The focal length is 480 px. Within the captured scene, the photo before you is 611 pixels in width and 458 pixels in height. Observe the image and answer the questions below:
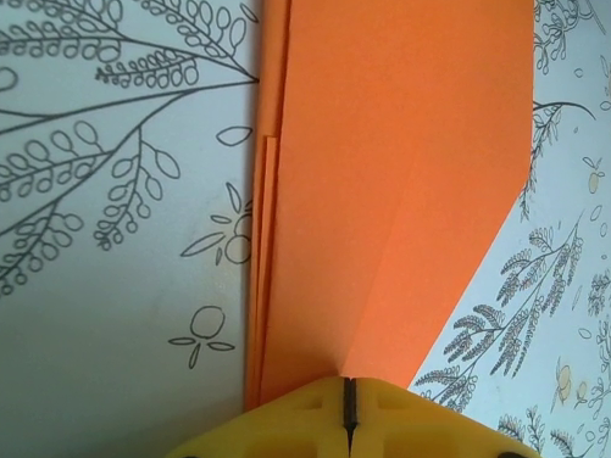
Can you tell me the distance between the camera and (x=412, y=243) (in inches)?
4.16

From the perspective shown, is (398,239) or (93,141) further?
(398,239)

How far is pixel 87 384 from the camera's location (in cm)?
6.8

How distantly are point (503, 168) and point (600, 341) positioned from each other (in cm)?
10.9

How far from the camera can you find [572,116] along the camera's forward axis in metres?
0.156

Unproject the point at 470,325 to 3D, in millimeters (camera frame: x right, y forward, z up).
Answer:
(45, 126, -26)

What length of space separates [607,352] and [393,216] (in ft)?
0.510

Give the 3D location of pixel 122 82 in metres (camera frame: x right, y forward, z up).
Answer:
(-0.025, 0.068, 0.020)

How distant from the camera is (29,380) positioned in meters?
0.063

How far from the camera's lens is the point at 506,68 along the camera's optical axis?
0.125 m

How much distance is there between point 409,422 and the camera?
71 millimetres

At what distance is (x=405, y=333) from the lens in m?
0.107

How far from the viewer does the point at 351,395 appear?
0.266 feet

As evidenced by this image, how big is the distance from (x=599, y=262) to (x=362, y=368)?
0.437ft

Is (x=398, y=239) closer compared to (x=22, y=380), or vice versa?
(x=22, y=380)

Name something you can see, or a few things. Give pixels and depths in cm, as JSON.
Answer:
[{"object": "folded layers", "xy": [395, 155], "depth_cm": 9.9}]

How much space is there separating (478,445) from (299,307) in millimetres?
37
